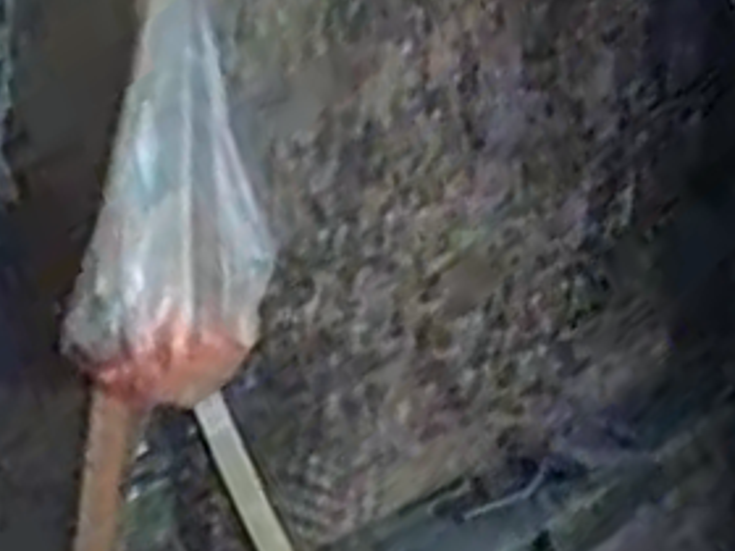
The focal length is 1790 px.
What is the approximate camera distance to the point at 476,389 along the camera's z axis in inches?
75.69

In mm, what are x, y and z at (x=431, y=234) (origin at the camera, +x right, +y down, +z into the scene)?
(63, -40, 1775)

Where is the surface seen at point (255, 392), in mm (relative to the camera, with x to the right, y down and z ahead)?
(-96, 101, 1544)

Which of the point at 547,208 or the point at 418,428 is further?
the point at 547,208

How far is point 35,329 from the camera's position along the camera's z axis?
1.235 m

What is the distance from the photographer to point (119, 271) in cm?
111.4

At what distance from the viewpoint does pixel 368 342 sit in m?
1.726

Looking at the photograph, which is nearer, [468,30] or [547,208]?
[468,30]

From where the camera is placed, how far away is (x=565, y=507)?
6.691 feet

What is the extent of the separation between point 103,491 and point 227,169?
0.242 m

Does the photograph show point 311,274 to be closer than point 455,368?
Yes

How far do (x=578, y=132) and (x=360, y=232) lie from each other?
0.561 meters

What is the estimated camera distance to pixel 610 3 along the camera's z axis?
199.7cm

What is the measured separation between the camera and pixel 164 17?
1.126 m

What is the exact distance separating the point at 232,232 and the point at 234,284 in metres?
0.034

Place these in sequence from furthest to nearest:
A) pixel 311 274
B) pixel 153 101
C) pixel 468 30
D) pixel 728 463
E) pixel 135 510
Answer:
1. pixel 728 463
2. pixel 468 30
3. pixel 311 274
4. pixel 135 510
5. pixel 153 101

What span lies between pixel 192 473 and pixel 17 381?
222 millimetres

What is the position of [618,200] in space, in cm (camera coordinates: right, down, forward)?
(33.3, -9.9, 240.4)

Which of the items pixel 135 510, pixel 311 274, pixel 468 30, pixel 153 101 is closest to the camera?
pixel 153 101

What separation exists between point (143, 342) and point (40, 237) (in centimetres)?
13.2

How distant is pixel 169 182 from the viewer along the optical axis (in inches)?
44.15

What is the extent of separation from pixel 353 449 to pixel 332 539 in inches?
3.58

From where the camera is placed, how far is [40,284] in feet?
4.023
